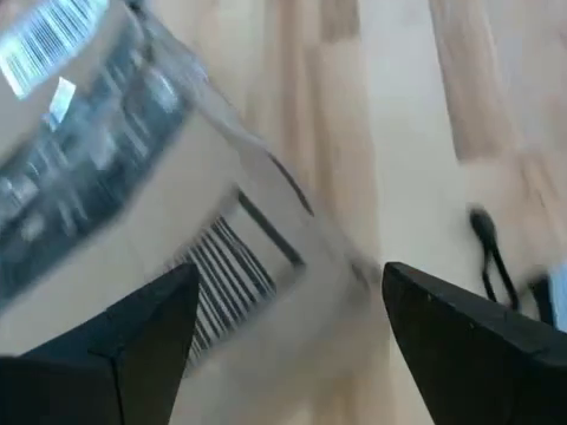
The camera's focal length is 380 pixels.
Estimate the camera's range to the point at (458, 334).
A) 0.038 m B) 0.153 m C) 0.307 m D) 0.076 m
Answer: D)
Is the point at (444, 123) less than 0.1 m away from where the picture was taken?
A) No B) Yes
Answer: A)
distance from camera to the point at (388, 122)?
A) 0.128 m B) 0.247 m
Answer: B)
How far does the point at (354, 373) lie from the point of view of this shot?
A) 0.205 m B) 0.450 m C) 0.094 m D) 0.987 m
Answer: A)
